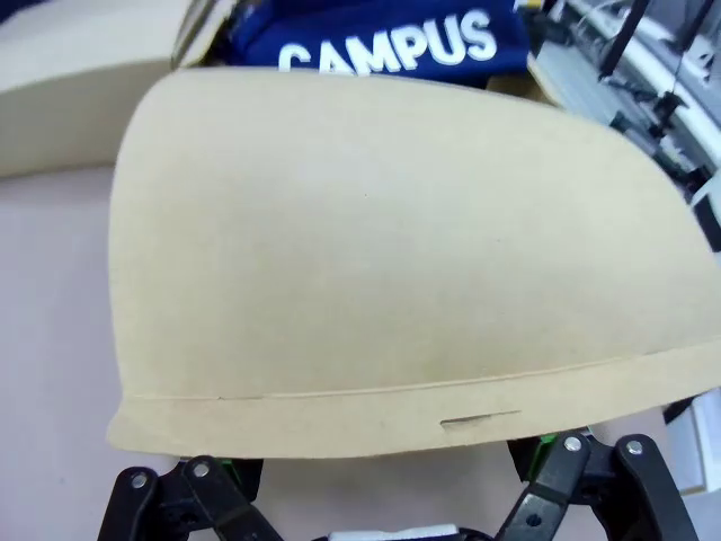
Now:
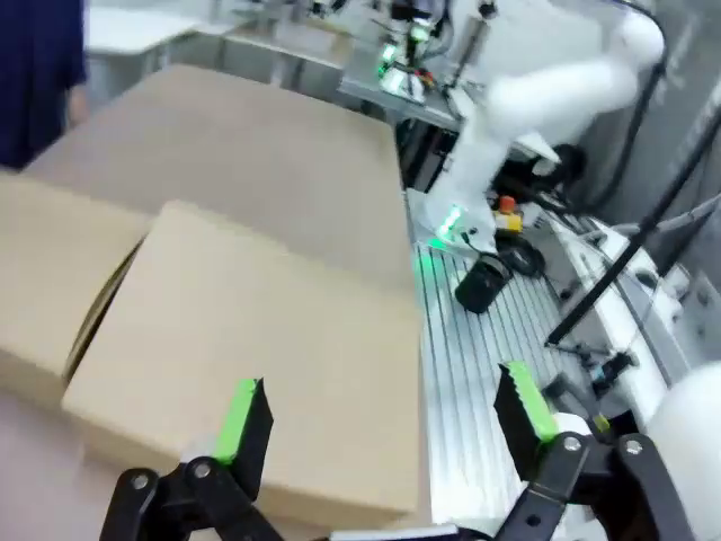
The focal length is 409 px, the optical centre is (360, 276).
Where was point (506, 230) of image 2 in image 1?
[527, 6]
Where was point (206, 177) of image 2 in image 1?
out of view
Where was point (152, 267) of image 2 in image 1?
out of view
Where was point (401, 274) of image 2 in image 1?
hidden
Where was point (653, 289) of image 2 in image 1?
[680, 56]
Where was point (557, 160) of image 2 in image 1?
out of view
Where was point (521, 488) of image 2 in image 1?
[619, 210]
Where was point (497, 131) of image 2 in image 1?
out of view
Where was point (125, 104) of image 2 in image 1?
out of view
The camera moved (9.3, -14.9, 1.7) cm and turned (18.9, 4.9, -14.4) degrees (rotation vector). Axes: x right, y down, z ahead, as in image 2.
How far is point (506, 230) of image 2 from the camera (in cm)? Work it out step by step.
Match in image 1: (527, 6)
Lens distortion: too large to triangulate
Depth by eye ≈ 100.6 cm
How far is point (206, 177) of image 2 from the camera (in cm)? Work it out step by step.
Match in image 1: out of view, so can't triangulate
Depth by eye ≈ 55.7 cm
